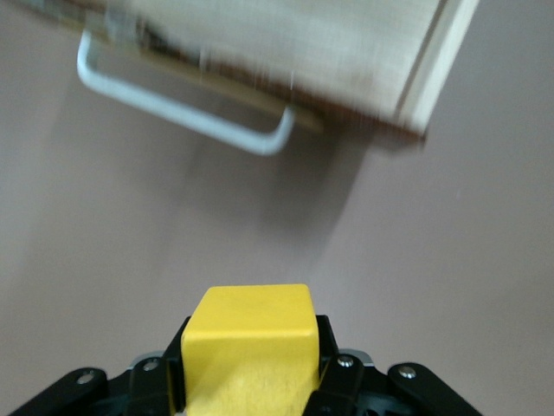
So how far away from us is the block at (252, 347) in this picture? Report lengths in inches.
Somewhere near 4.7 inches.
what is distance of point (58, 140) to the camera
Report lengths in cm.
Roughly 38.8 centimetres.
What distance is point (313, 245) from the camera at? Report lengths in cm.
About 36.7 centimetres from the camera.
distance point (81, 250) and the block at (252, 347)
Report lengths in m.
About 0.347 metres apart.
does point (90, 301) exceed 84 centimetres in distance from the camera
no
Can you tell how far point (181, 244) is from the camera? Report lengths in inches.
About 14.9 inches from the camera.
